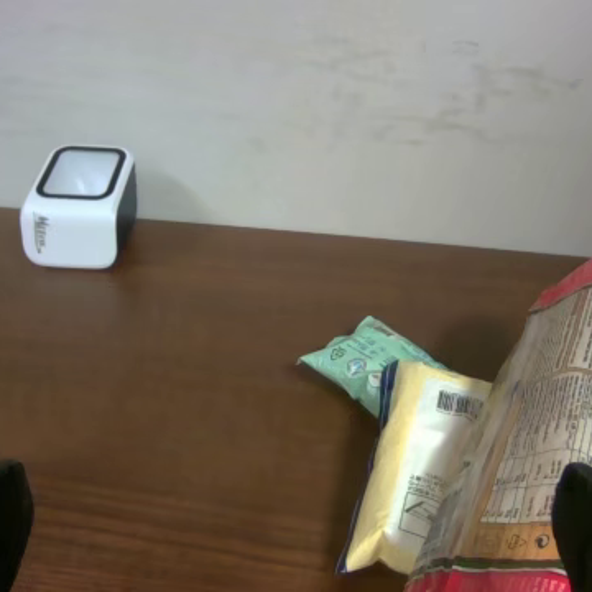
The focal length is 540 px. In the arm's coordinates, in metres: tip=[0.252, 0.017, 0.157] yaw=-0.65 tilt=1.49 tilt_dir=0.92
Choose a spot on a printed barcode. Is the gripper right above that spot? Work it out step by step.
Printed barcode: pixel (461, 403)
Where the gripper would land: below the image
Gap right in the image ≈ 0.102 m
Gap up in the image ≈ 0.168 m
Image right, in the arm's axes = (cos(yaw), sin(yaw)) = (cos(-0.65), sin(-0.65)) = (0.796, -0.605)
Image up, in the arm's axes = (-sin(yaw), cos(yaw)) = (0.605, 0.796)
Move = gap right × image right + gap up × image up = 0.102 × (0.796, -0.605) + 0.168 × (0.605, 0.796) = (0.183, 0.072) m
Goal = tip + move = (0.252, 0.017) + (0.183, 0.072) = (0.435, 0.089) m
Length of the move = √(0.183² + 0.072²) = 0.197 m
Lined up (within 0.02 m)? 0.197 ≥ 0.02, so no
